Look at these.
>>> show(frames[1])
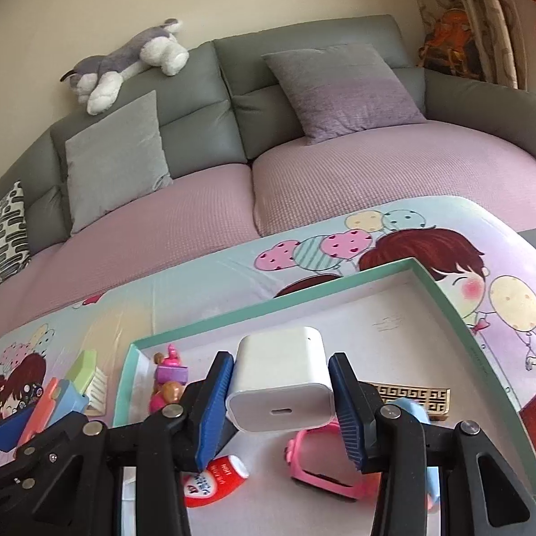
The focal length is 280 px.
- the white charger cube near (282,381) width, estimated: 38 millimetres.
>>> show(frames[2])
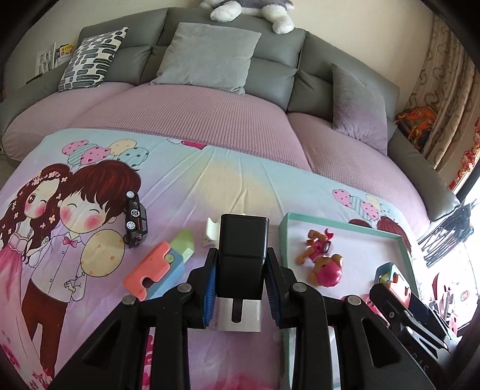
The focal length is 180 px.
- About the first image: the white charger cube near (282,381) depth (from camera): 98 millimetres.
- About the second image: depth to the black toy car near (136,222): 183 millimetres.
